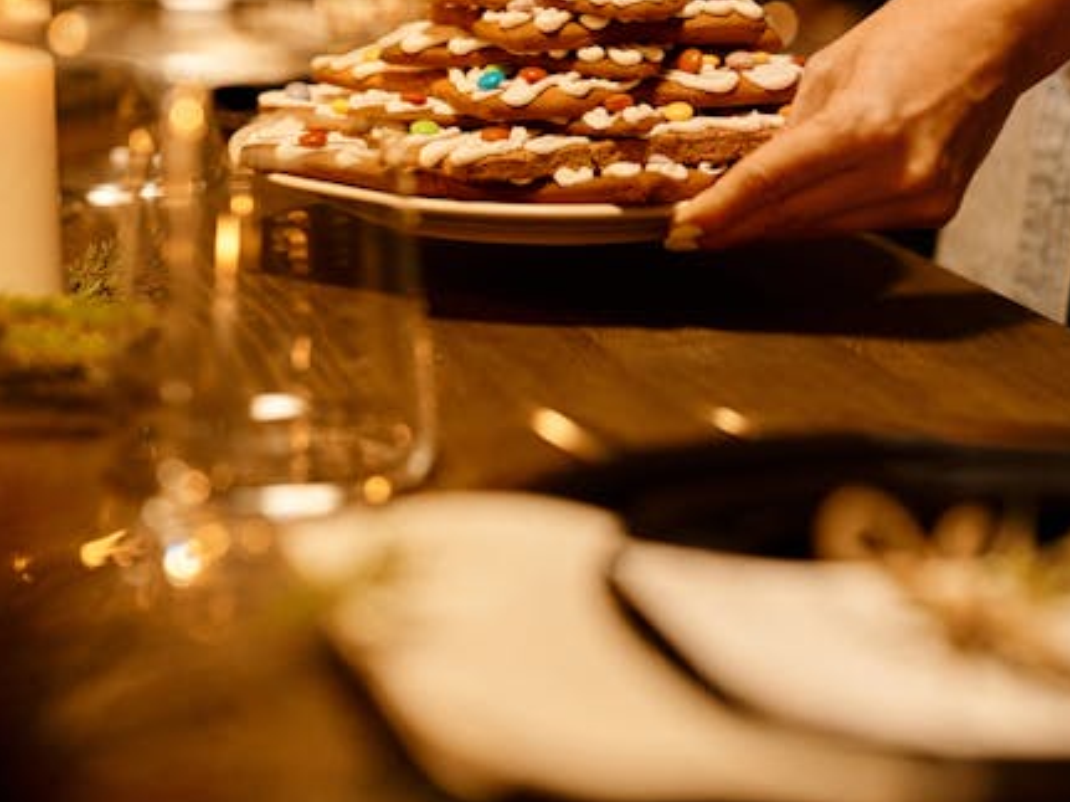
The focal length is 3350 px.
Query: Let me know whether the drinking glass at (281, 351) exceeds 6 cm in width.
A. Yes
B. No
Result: A
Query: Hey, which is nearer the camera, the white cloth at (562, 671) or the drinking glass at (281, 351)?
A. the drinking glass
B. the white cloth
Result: B
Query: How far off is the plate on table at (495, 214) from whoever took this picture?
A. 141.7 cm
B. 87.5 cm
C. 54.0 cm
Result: A
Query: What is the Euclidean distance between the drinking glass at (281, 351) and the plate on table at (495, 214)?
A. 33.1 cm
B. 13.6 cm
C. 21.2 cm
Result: A
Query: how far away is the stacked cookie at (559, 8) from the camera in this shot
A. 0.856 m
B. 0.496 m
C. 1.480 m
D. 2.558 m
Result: C
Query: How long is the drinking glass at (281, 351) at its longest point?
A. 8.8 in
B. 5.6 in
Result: B
